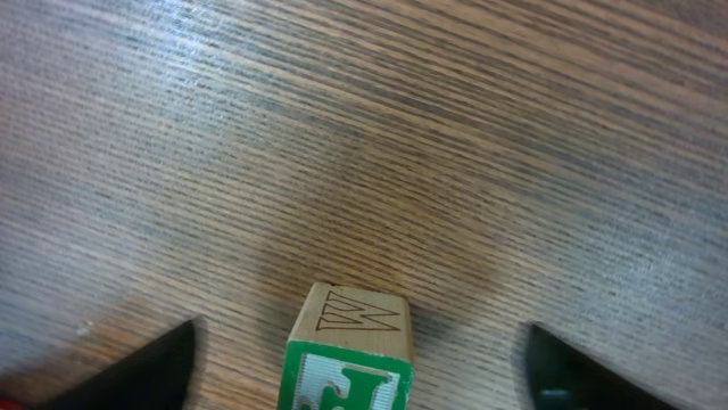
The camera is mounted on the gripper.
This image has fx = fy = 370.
distance from camera to point column 546, row 44 (cm) = 9.4
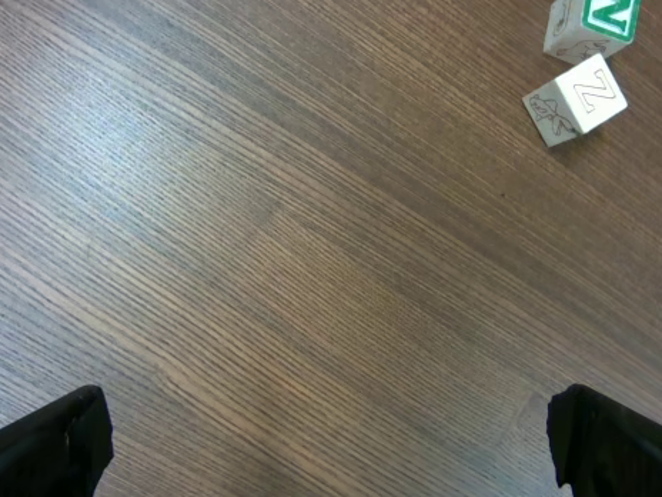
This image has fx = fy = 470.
distance from camera to point column 161, row 400 (cm) = 21.3
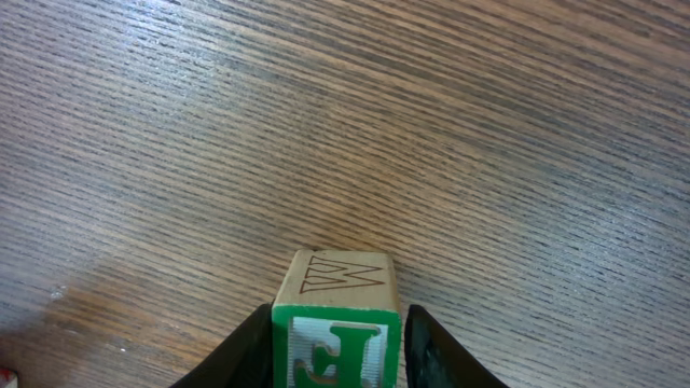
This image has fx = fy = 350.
distance from camera to point column 49, row 302 (cm) = 12.0
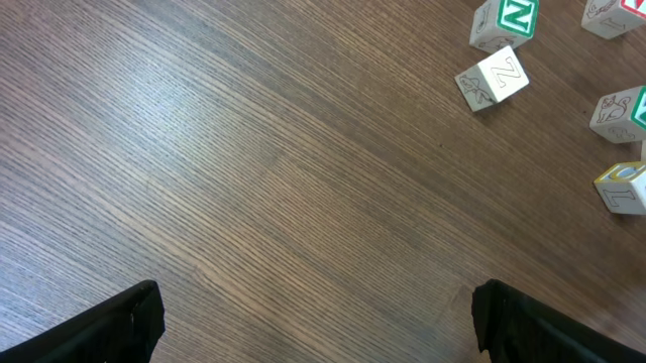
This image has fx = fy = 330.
distance from camera to point column 209, row 328 (cm) = 21.2
